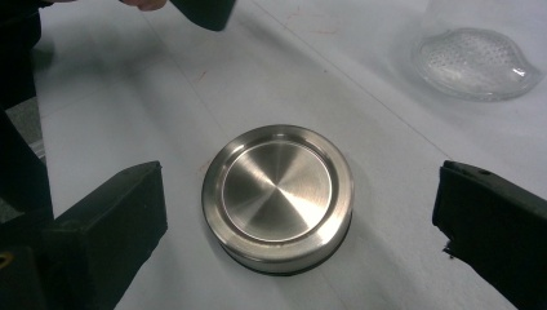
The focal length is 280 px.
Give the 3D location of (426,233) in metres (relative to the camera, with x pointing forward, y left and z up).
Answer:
(0.129, -0.071, -0.036)

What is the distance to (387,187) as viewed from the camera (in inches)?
5.67

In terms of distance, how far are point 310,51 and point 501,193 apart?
0.171 metres

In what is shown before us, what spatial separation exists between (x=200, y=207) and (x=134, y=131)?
78mm

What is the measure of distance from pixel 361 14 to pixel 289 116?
122 mm

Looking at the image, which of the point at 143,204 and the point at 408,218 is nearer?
the point at 143,204

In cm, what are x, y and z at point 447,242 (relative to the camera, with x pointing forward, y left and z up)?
(12.6, -7.9, -4.0)

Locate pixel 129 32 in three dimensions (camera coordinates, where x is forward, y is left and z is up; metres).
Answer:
(0.252, 0.130, 0.110)

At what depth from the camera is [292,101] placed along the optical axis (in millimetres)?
185

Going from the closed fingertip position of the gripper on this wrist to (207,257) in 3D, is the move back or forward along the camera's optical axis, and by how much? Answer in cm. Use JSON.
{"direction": "forward", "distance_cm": 2.3}

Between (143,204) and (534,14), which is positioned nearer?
(143,204)

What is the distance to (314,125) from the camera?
17.2 centimetres

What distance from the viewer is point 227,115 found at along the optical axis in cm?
18.4

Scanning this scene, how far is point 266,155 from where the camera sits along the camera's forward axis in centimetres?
14.2

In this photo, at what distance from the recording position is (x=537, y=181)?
13.7 centimetres

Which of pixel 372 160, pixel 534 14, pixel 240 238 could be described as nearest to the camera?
pixel 240 238

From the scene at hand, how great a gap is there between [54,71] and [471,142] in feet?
1.009

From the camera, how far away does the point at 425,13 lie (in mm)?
220

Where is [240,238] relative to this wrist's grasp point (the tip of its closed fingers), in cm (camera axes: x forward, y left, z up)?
(0.8, 2.3, -2.9)

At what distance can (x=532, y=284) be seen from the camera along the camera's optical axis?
0.199 ft

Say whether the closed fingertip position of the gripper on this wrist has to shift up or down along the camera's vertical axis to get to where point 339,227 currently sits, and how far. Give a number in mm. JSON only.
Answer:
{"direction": "down", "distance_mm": 24}

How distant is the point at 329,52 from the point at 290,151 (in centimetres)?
10.5

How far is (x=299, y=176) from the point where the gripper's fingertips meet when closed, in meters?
0.022

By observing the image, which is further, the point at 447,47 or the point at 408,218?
the point at 447,47

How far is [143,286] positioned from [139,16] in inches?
9.71

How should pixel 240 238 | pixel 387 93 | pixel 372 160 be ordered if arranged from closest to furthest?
pixel 240 238
pixel 372 160
pixel 387 93

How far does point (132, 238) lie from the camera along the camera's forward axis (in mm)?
70
